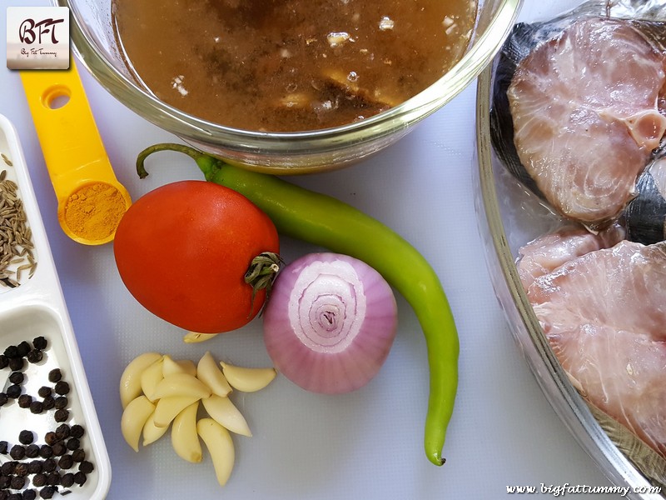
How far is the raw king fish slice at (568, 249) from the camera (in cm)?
22.3
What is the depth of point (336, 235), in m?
0.234
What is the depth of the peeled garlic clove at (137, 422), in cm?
23.0
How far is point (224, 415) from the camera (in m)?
0.232
